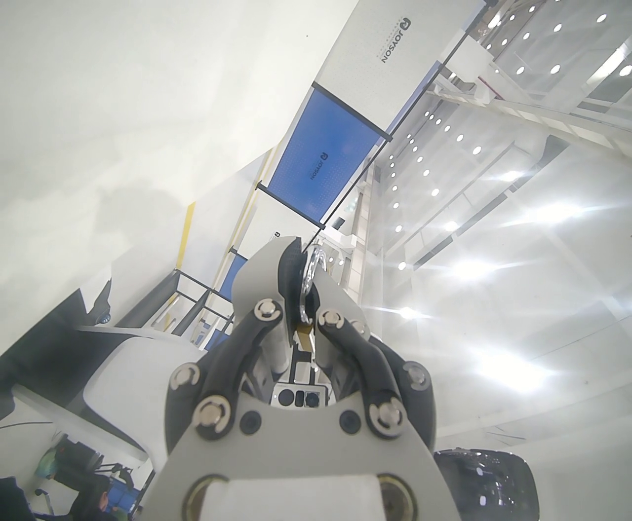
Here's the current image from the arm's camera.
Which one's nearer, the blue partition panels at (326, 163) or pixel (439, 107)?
The blue partition panels at (326, 163).

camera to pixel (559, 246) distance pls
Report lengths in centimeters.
399.4 centimeters.

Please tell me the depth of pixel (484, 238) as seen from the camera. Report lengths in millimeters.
5410 millimeters.

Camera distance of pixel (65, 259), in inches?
6.4 inches.

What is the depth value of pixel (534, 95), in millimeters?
5123 millimeters.

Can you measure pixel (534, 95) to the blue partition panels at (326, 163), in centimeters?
629.9 centimeters.

